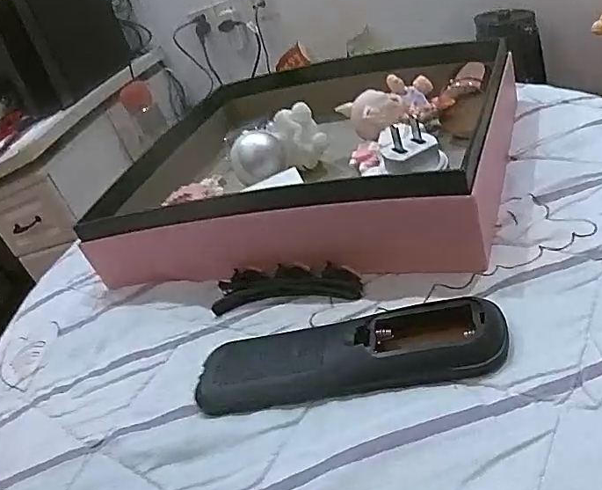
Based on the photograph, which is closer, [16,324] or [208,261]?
[208,261]

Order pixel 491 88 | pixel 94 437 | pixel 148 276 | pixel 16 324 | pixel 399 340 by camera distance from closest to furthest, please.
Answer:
pixel 399 340
pixel 94 437
pixel 491 88
pixel 148 276
pixel 16 324

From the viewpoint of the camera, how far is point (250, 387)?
247mm

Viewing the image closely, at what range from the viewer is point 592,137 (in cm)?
34.1

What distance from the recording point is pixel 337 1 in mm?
1236

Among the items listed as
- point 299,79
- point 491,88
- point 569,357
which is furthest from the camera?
point 299,79

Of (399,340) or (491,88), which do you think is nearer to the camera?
(399,340)

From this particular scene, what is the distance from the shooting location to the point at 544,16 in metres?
1.076

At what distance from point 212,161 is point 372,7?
34.86 inches

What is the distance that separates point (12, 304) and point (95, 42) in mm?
1060

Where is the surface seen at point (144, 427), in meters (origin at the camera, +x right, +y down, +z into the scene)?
(-0.084, 0.090, 0.264)

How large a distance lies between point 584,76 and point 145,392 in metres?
1.211

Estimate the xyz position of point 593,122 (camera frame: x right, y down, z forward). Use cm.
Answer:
(20.6, -10.1, 35.2)

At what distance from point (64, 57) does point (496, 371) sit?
1319 millimetres

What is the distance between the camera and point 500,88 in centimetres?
34.6

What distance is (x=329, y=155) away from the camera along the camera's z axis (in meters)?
0.437

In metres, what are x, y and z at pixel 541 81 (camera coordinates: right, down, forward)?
(0.475, -0.367, 1.026)

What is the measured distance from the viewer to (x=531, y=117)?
394mm

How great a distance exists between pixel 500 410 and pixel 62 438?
24.1 cm

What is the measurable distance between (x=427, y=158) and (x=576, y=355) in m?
0.127

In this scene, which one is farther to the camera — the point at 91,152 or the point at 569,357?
the point at 91,152

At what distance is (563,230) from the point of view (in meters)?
0.272

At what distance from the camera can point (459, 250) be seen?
26.8 centimetres
